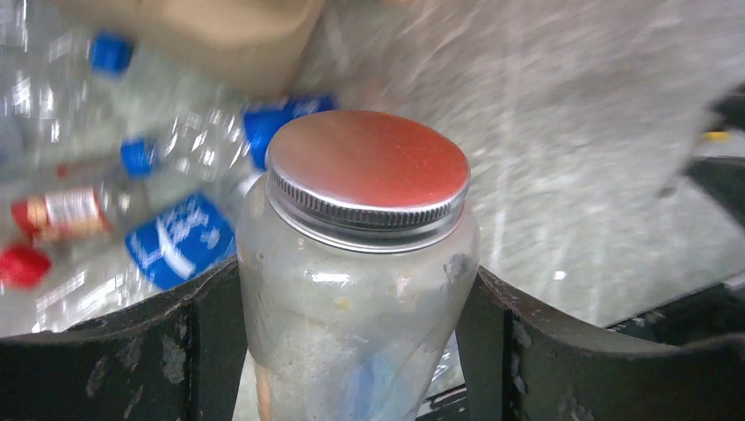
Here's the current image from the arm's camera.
If a function returns true when its first argument is farther from the camera, does `check(the bottle at (213,142), the metal lid)` return true?
Options: no | yes
yes

Would a depth camera at this viewpoint give the bottle at (213,142) a lesser depth reading than the metal lid?
Options: no | yes
no

Suppose you trimmed away the left half of the picture. Would most of the tan toolbox at (239,39) remain?
Options: yes | no
no

If this photo were flipped vertically, which side of the metal lid would the bottle at (213,142) appear on, right or left?
Options: right | left
left

If the image were rotated 180 degrees in its own plane, which side of the metal lid would the bottle at (213,142) be on, right or left?
Options: left | right
right

